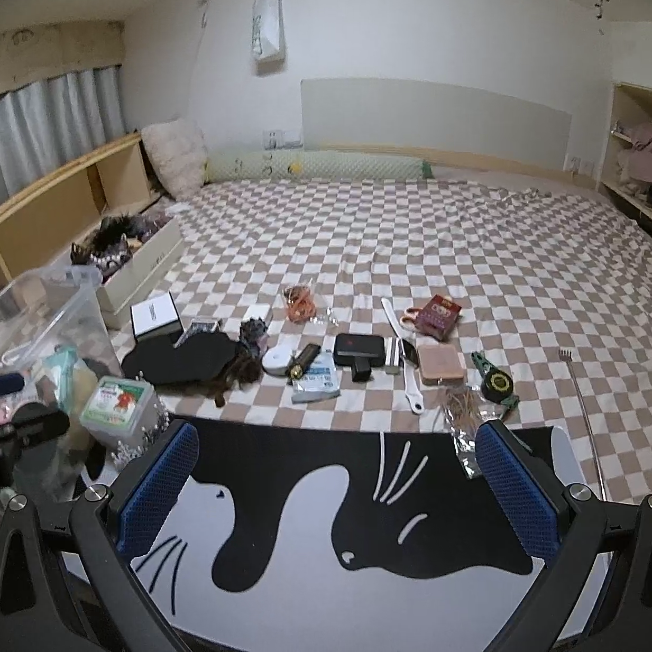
Should a gripper that must stay clear of the red packet at x=438, y=317 avoid moving right from the metal back scratcher, as seen by the camera?
no
The metal back scratcher would vanish from the frame earliest under a pan in which direction, right or left?
left
Does the left half of the photo contain less or more of the red packet at x=438, y=317 than the right half?
less
